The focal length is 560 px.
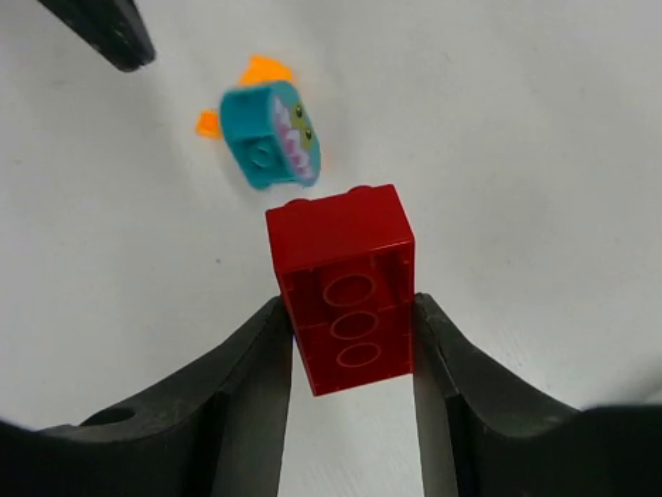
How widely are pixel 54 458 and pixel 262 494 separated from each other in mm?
69

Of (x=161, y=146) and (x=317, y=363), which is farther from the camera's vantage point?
(x=161, y=146)

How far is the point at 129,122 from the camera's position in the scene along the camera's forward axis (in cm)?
40.5

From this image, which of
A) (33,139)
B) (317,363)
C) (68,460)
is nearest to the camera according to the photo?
(68,460)

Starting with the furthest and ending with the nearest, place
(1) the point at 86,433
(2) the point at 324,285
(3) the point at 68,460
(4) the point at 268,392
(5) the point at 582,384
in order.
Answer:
(5) the point at 582,384, (2) the point at 324,285, (4) the point at 268,392, (1) the point at 86,433, (3) the point at 68,460

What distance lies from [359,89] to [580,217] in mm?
175

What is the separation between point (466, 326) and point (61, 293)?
26.5 cm

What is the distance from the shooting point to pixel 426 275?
14.16 inches

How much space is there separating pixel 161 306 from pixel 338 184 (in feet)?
0.460

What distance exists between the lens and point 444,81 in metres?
0.390

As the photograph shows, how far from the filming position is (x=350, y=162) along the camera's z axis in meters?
0.382

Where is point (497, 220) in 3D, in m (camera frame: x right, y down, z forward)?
(0.110, -0.019, 0.363)

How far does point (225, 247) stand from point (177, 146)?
0.082 m

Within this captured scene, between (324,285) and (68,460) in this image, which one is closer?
(68,460)

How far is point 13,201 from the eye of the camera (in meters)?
0.400

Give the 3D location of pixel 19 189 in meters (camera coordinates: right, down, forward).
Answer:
(-0.216, -0.041, 0.401)

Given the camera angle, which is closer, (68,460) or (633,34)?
(68,460)

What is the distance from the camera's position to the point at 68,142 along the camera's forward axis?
40.6 cm

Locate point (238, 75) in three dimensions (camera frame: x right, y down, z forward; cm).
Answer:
(-6.6, -12.4, 40.5)

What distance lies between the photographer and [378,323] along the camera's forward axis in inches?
5.72

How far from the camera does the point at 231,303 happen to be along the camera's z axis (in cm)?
36.8

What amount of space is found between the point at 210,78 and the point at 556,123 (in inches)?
9.77

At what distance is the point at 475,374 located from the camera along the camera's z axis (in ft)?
0.294
